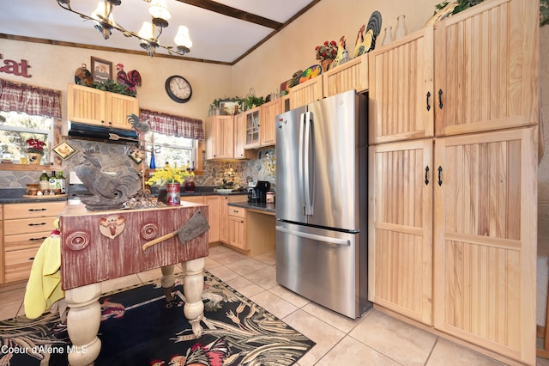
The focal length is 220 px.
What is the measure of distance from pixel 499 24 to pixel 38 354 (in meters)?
3.60

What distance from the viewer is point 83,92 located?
297 cm

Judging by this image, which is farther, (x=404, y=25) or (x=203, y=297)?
(x=203, y=297)

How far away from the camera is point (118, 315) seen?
1828 mm

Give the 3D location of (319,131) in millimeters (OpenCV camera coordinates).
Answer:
(414, -469, 1976)

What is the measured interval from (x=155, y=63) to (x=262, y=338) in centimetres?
448

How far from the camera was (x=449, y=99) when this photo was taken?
1.50 m

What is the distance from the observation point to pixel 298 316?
1.86 m

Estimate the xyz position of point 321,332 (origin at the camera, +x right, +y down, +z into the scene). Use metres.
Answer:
(0.36, 1.15, 1.67)

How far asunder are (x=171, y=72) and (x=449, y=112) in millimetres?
4332

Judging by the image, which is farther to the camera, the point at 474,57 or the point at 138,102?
the point at 138,102

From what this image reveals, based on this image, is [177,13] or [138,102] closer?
[177,13]

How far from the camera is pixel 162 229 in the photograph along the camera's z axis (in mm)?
1370

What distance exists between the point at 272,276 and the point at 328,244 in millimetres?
1093

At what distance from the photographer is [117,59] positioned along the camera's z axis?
349 cm

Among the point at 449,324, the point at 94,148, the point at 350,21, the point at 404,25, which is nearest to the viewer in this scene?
the point at 449,324

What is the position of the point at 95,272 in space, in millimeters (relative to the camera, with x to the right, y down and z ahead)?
(-945, 474, 1137)

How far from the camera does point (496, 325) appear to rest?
133 cm

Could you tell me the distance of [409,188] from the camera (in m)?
1.67

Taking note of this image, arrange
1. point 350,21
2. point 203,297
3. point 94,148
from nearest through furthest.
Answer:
point 203,297
point 350,21
point 94,148

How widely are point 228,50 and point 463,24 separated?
3761 millimetres

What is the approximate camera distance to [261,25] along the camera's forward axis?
3475 mm

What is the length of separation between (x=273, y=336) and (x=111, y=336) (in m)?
1.19
